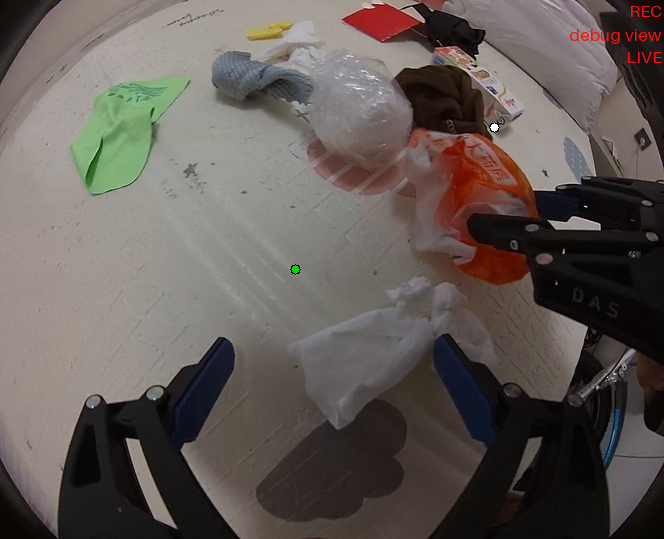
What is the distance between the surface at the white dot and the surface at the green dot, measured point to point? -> The segment joining the surface at the white dot and the surface at the green dot has a length of 0.274 meters.
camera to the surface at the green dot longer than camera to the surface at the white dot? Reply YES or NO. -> NO
